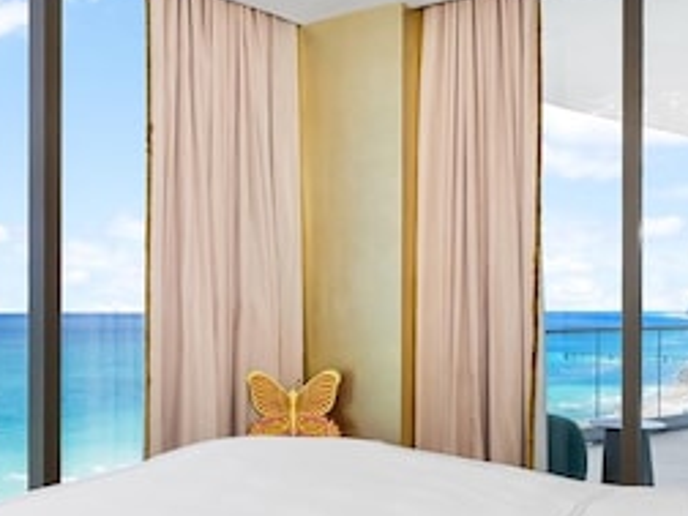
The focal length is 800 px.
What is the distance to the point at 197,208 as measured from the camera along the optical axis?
380 cm

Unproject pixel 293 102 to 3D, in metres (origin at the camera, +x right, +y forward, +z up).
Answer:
(-0.30, 4.33, 0.81)

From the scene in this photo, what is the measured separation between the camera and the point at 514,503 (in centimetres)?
198

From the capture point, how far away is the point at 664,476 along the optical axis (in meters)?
3.91

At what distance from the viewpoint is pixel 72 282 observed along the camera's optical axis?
3.85 m

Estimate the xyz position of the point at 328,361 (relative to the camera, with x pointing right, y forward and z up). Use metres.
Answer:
(-0.10, 4.26, -0.56)

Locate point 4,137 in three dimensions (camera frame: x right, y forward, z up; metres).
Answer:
(-2.49, 5.55, 0.89)

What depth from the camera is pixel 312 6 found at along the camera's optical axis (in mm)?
4145

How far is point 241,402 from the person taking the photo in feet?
12.9

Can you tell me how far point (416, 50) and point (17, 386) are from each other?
11.3ft

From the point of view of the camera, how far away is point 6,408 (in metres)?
5.78

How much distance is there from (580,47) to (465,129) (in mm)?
632

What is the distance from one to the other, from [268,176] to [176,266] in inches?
30.1

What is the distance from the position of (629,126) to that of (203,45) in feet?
6.43

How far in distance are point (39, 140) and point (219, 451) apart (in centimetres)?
176

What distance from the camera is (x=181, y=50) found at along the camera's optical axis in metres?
3.78

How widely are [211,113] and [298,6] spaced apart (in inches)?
28.1

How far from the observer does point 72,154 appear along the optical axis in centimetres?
374
